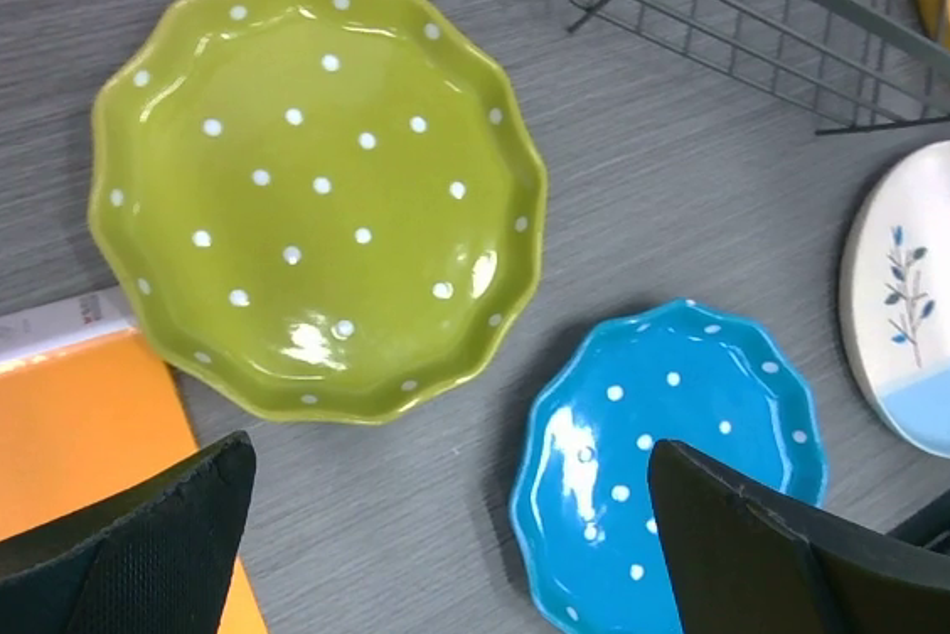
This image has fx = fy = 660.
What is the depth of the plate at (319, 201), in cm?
28.9
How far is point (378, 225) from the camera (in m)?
0.305
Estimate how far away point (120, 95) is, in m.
0.256
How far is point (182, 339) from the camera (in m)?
0.269
